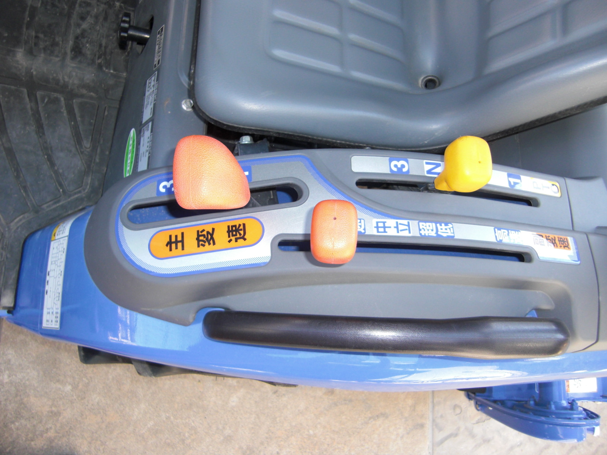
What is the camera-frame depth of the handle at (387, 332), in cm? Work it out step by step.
Edge pixels: (204, 330), (569, 339)
Real span across the view ≈ 38.0 cm
Span in the image = √((569 − 204)² + (339 − 330)²) = 365 px
Focal length ≈ 490 px
Distance = focal length × real span / span in the image = 490 × 38.0 / 365 = 51.0 cm
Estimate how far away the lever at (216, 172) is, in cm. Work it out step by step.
Edge pixels: (173, 182), (248, 182)
Real span across the view ≈ 7.0 cm
Span in the image = 248 − 173 = 75 px
Distance = focal length × real span / span in the image = 490 × 7.0 / 75 = 45.7 cm
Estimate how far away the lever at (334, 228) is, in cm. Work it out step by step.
Edge pixels: (333, 199), (333, 264)
Real span across the view ≈ 6.1 cm
Span in the image = 264 − 199 = 65 px
Distance = focal length × real span / span in the image = 490 × 6.1 / 65 = 46.0 cm
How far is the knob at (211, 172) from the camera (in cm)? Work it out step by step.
Edge pixels: (172, 182), (248, 182)
Real span across the view ≈ 7.0 cm
Span in the image = 248 − 172 = 76 px
Distance = focal length × real span / span in the image = 490 × 7.0 / 76 = 45.1 cm
